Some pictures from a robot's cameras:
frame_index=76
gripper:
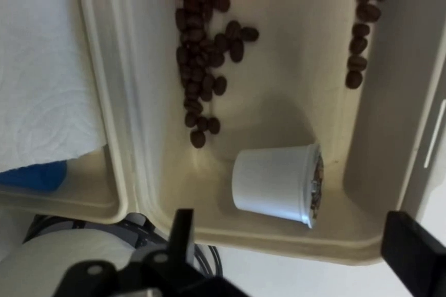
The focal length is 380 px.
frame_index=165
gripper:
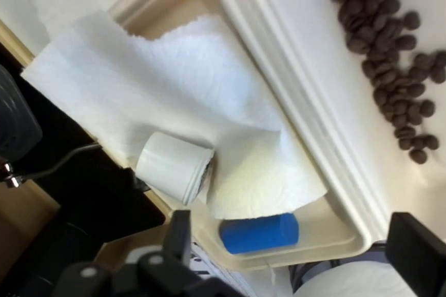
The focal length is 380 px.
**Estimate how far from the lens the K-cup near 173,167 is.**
The depth is 216 millimeters.

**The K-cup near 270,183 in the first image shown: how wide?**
About 50 millimeters across.

